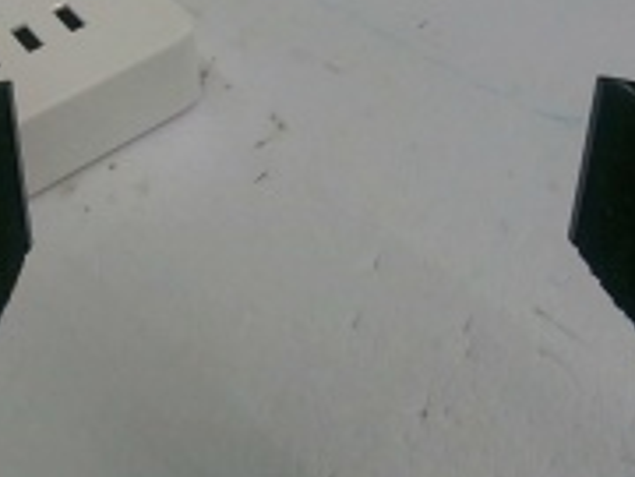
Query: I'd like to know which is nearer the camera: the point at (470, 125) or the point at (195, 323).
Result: the point at (195, 323)
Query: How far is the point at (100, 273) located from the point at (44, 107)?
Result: 0.047m
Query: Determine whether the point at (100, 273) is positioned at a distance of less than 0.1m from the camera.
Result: no
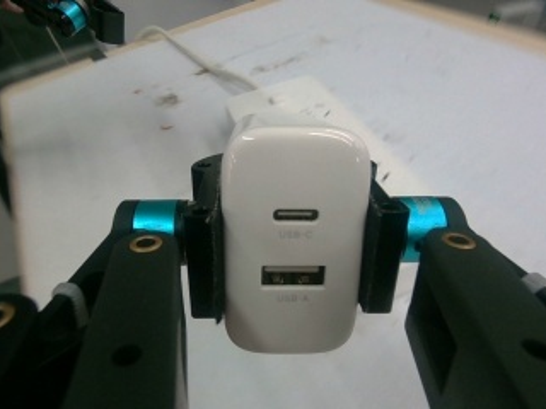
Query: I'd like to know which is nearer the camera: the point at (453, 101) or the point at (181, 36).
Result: the point at (453, 101)
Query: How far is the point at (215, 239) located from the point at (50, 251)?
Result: 0.240m
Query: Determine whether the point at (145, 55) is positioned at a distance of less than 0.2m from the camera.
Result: no
